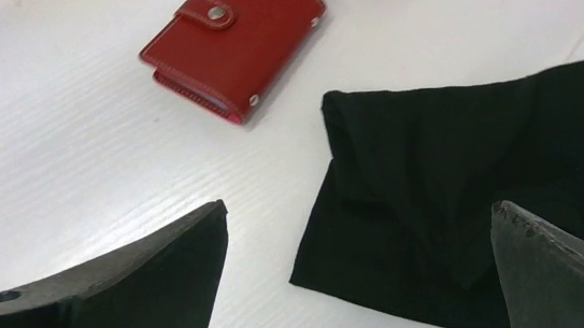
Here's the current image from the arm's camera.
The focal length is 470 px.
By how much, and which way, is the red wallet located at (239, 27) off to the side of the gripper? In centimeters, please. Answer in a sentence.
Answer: Taken left-right from the claw, the red wallet located at (239, 27) is located 7.8 cm to the left.
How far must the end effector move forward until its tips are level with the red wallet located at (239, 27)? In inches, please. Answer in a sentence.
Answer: Counting only the direction the gripper points, the red wallet located at (239, 27) is ahead of the jaw tips by 6.9 in.
